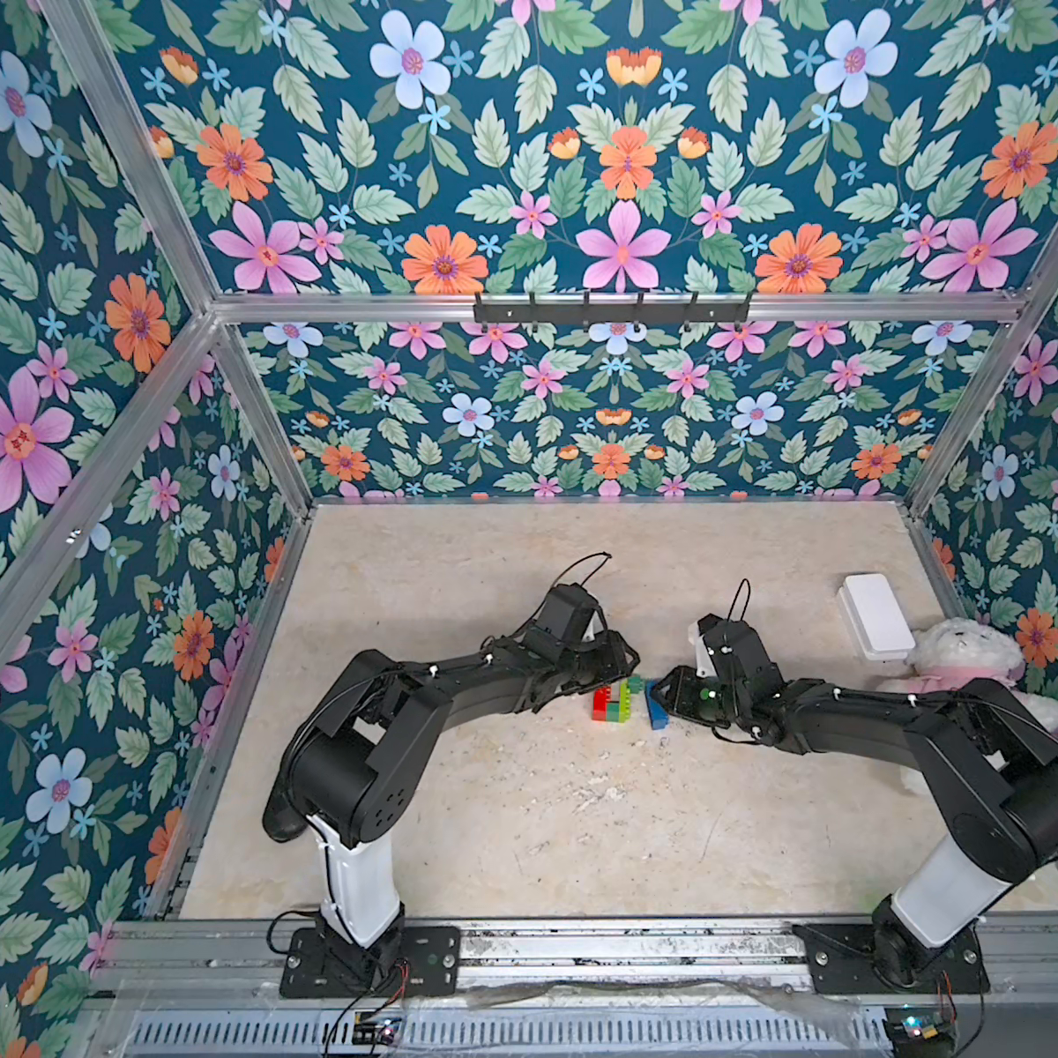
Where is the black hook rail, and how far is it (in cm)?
(483, 313), 92.9 cm
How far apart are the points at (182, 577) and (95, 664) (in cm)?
19.1
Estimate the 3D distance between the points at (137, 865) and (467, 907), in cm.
43.5
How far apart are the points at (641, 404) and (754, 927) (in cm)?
78.6
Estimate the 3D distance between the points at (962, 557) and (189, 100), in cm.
131.4
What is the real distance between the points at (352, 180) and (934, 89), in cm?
70.6
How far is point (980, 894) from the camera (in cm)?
54.2
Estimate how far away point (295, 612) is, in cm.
107.7
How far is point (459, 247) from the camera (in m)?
0.891
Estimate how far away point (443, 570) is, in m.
1.121
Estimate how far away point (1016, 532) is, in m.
1.004
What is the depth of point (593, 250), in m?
0.893
